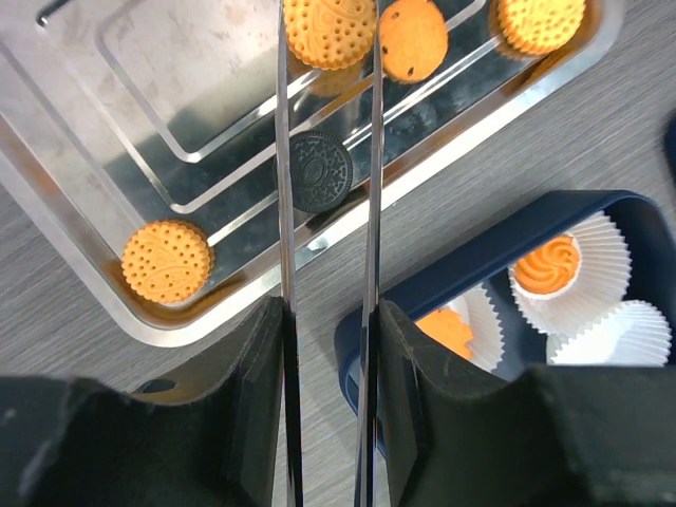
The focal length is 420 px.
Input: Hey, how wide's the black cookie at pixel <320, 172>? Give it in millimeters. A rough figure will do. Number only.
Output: 34
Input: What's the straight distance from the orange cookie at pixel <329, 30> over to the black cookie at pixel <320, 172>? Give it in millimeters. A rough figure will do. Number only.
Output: 76
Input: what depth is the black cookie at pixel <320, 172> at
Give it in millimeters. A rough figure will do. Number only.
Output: 232
